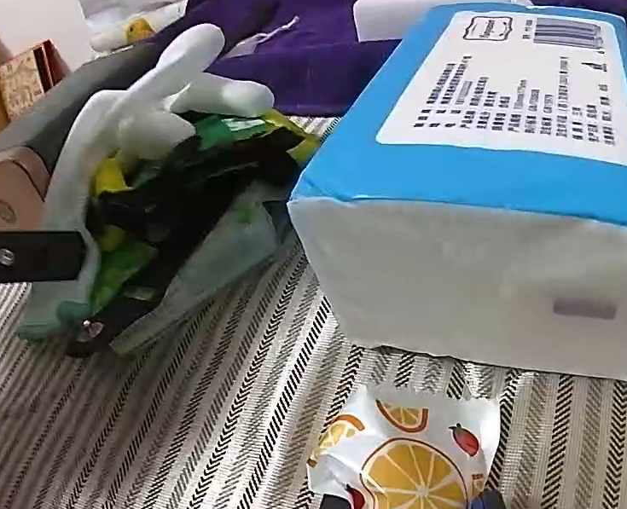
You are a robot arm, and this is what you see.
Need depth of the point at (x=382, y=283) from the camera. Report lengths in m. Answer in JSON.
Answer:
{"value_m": 0.130}
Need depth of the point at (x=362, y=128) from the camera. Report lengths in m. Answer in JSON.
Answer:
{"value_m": 0.135}
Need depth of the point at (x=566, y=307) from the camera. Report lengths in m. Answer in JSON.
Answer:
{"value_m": 0.112}
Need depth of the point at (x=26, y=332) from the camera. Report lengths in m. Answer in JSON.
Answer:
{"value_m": 0.209}
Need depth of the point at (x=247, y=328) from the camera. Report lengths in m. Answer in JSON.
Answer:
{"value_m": 0.178}
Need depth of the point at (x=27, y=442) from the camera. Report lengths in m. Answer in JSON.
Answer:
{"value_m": 0.173}
